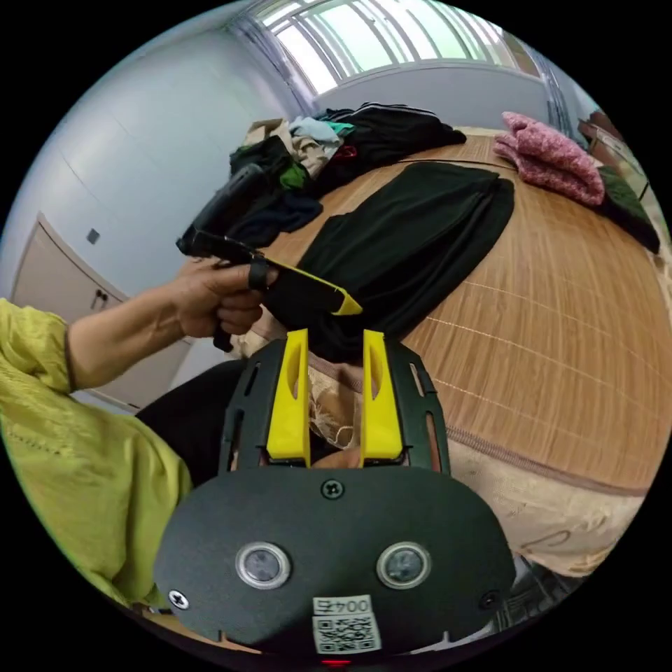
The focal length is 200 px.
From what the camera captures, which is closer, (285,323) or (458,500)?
(458,500)

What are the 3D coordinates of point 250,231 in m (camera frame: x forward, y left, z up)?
(0.568, 0.280, 0.371)

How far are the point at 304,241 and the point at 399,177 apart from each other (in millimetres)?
298

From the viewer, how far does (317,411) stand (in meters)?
0.248

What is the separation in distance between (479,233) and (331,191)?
533mm

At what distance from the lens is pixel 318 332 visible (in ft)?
0.837

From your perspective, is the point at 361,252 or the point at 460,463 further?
the point at 361,252

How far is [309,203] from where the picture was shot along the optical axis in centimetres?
51.3

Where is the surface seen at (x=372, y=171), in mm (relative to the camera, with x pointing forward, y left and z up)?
(537, -138, 608)

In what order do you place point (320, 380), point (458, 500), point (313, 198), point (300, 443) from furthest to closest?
1. point (313, 198)
2. point (320, 380)
3. point (300, 443)
4. point (458, 500)

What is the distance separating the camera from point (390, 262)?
0.282 m

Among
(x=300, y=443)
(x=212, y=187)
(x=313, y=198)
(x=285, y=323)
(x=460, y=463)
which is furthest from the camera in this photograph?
(x=212, y=187)

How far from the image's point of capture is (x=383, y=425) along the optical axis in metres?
0.068

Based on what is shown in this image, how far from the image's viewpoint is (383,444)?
0.204ft

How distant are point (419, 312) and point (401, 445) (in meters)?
0.197

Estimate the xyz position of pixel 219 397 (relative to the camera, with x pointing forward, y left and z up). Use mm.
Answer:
(314, 208, -102)

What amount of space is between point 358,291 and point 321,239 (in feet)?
0.632

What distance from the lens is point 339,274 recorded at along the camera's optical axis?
1.024 ft

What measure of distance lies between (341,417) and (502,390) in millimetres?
180

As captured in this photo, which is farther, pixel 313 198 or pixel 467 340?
pixel 313 198

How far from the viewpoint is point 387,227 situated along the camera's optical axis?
32.1 centimetres

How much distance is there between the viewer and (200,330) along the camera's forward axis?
0.188 meters

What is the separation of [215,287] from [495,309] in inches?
12.19
